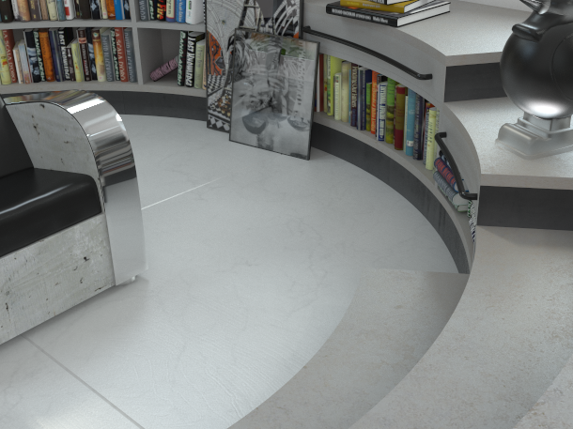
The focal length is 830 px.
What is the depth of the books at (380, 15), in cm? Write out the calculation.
Edge pixels: (325, 11), (449, 11)
Real size ≈ 53.2 cm
Size in the image = 449 - 325 = 124 px
Distance from the camera = focal length × real size / size in the image = 830 × 53.2 / 124 = 356.1 cm
